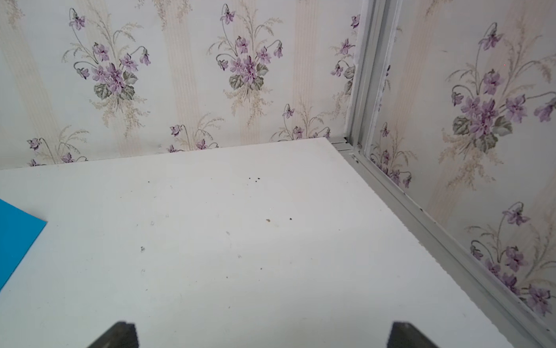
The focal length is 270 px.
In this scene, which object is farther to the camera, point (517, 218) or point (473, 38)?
point (473, 38)

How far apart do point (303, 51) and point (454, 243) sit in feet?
1.234

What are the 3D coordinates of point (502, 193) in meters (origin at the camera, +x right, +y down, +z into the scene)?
(0.264, 0.023, 0.337)

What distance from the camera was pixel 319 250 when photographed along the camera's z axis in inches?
11.50

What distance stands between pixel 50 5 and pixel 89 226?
1.005 feet

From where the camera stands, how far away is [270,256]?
0.921ft

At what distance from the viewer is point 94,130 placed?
442 millimetres

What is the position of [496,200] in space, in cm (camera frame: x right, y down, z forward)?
(26.2, 3.1, 34.4)

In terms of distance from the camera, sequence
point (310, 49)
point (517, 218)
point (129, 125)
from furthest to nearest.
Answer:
point (310, 49), point (129, 125), point (517, 218)

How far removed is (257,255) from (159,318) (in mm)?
108

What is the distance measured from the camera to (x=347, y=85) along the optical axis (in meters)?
0.557

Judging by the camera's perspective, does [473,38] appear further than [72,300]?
Yes

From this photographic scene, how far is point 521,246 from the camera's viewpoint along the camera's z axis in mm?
321

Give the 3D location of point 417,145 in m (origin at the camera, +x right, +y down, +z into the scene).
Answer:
(0.223, -0.042, 0.452)

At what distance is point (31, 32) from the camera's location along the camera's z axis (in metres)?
0.367

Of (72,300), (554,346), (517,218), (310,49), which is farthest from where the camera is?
(310,49)

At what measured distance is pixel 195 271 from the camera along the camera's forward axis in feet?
0.847

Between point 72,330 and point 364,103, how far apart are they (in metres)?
0.550

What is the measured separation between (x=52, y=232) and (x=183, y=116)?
0.277m

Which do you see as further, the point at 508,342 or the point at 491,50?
the point at 491,50

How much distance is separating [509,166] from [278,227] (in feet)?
0.898

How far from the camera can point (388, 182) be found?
0.486 m

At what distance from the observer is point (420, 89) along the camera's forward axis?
17.27 inches
